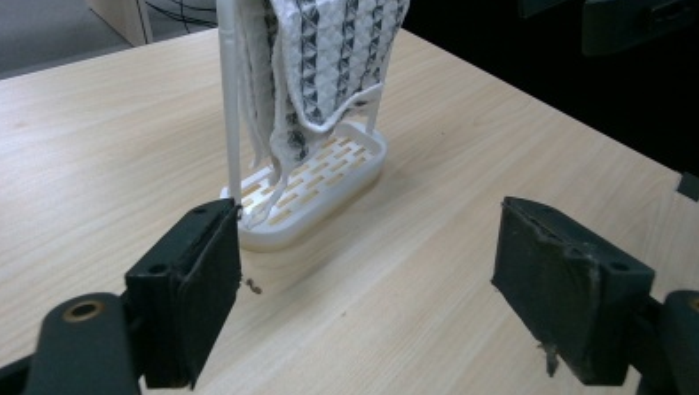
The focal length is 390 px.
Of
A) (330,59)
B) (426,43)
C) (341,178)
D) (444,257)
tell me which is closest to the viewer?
(330,59)

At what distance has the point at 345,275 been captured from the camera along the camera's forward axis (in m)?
0.28

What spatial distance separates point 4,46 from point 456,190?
75.29 inches

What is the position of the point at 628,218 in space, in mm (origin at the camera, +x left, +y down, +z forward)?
(-269, 20, 376)

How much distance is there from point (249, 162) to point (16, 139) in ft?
0.66

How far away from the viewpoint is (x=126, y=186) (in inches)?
12.08

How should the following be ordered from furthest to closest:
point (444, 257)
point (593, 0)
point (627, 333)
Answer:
point (444, 257), point (593, 0), point (627, 333)

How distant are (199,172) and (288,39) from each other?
19.7 centimetres

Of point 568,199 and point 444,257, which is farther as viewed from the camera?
point 568,199

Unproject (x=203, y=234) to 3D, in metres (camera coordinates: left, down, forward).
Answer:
(0.030, 0.008, 0.079)

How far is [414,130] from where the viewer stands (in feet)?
1.38

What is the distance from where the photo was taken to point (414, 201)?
0.35 m

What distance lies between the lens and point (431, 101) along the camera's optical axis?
464 millimetres

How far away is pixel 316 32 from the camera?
0.18 meters

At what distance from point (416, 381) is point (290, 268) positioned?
113mm

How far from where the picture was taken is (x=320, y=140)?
0.24 metres

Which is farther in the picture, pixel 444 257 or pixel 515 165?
pixel 515 165

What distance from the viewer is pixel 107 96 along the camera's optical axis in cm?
38.1

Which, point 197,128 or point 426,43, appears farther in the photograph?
point 426,43

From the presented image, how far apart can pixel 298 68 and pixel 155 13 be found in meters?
2.01

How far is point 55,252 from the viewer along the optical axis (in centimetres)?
25.9

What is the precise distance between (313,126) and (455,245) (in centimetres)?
17.8

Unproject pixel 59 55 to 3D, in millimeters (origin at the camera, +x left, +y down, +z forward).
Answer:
(1149, -562, 1475)
